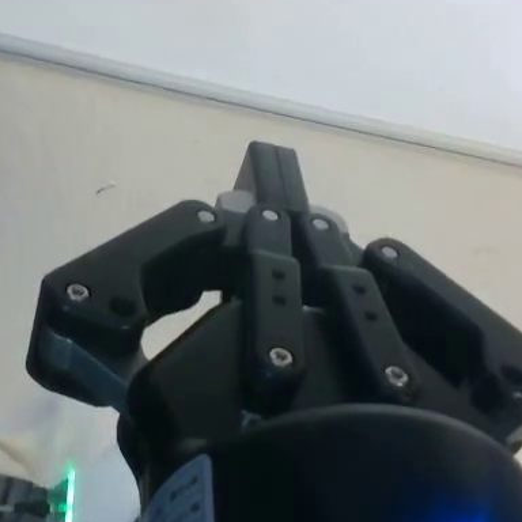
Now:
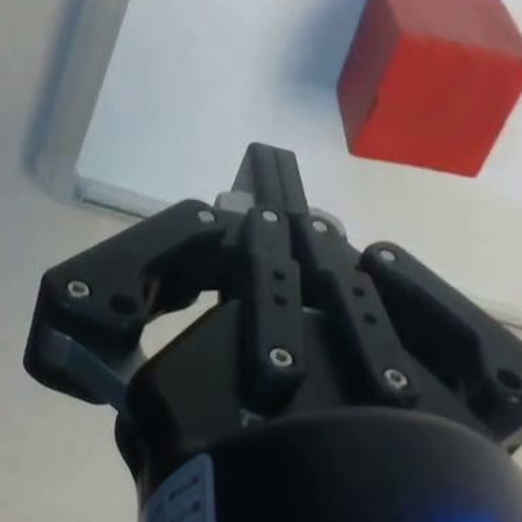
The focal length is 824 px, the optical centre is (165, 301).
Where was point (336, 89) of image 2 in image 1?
out of view
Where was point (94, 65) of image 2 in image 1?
out of view
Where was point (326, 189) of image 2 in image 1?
[147, 14]
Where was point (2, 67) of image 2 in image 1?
out of view
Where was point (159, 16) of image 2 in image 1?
out of view
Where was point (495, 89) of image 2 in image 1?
out of view
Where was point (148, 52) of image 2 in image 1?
out of view
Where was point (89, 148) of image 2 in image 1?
out of view
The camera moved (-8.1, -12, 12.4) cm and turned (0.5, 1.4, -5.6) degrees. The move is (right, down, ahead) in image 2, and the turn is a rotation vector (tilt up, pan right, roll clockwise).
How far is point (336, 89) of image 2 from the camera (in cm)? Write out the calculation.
In image 1: out of view, so can't triangulate
Estimated depth ~ 34.3 cm
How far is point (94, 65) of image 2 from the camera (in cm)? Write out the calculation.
In image 1: out of view, so can't triangulate
Estimated depth ~ 34.4 cm
